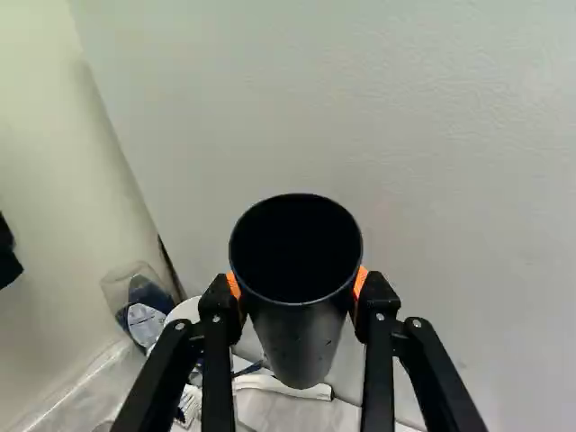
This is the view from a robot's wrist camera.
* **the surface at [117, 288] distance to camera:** 37 cm
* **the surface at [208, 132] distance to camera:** 26 cm
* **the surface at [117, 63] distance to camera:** 28 cm
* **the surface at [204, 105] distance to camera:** 24 cm
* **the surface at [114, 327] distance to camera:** 40 cm
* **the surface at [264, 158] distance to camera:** 24 cm
